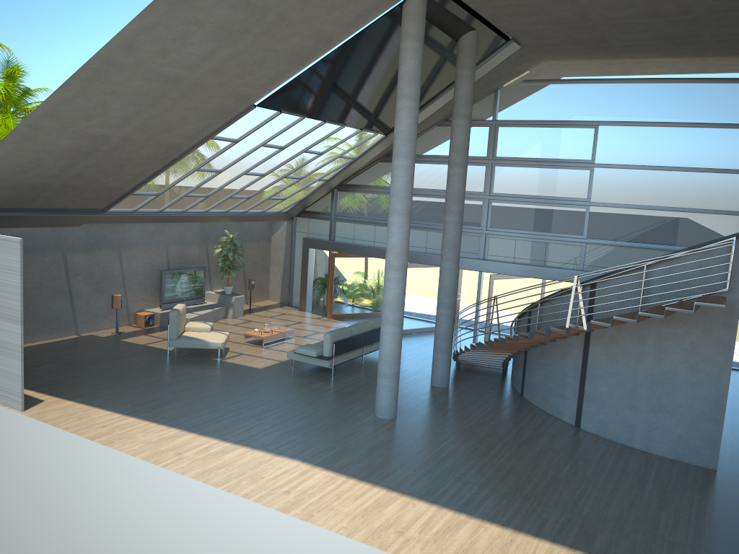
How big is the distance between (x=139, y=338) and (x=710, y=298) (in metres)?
12.0

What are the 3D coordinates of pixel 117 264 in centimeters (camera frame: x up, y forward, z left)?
(31, 1589, 626)

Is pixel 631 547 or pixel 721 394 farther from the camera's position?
pixel 721 394

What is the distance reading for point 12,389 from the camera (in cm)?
1021

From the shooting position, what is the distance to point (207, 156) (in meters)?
13.2

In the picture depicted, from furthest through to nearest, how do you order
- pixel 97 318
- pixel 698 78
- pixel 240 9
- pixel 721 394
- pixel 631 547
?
pixel 97 318, pixel 698 78, pixel 721 394, pixel 240 9, pixel 631 547

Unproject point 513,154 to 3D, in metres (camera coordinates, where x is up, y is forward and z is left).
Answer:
(3.04, 15.79, -3.55)

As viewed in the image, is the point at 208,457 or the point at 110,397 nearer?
the point at 208,457

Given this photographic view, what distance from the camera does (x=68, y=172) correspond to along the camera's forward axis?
11597mm

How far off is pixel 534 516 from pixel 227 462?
13.5 ft

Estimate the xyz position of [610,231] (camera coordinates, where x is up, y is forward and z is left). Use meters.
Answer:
(1.06, 14.97, -5.63)

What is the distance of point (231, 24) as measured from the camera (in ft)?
29.5

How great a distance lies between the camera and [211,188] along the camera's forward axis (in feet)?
49.5

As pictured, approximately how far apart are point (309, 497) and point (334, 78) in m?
7.45

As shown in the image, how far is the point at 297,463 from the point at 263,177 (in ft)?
27.9

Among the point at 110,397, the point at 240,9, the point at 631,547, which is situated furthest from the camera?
the point at 110,397

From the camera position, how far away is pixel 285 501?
7.82 meters

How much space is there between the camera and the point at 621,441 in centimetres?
1043

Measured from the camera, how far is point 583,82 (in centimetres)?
1485

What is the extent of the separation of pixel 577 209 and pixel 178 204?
375 inches

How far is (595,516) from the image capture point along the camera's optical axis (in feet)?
26.1

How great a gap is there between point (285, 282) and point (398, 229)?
425 inches
